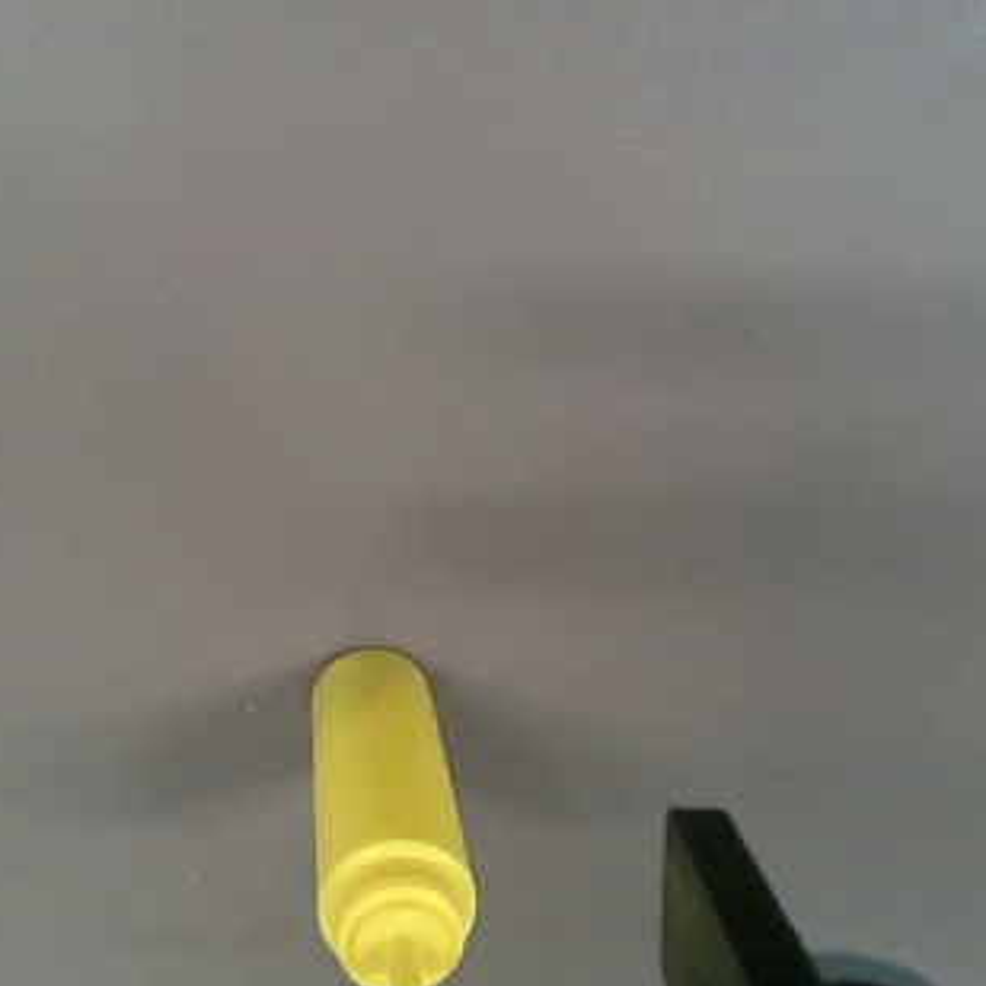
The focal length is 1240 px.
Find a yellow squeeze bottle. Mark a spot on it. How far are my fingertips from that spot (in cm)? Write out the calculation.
Where the fingertips would meet: at (312, 834), depth ≈ 16.4 cm
Yellow squeeze bottle: at (397, 898), depth ≈ 35.4 cm
Forward = object depth − fingertip depth = 35.4 − 16.4 = 19.0 cm
Right of the fingertips ≈ 1.2 cm
Down from the fingertips ≈ 8.8 cm
Straight-line distance = √(forward² + right² + down²) = √(19.0² + 1.2² + 8.8²) = 21.0 cm
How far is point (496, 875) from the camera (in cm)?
52.3
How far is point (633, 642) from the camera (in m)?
0.50
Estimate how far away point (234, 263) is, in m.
0.45
